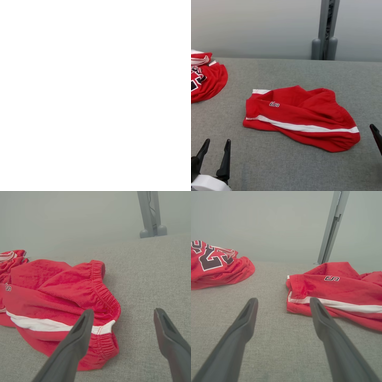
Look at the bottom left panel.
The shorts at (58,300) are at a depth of 228 mm.
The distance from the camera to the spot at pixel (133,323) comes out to 204 mm.
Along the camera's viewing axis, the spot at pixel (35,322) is 230 mm out.
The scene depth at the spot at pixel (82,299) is 207 mm.
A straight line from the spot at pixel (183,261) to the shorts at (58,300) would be 223 mm long.
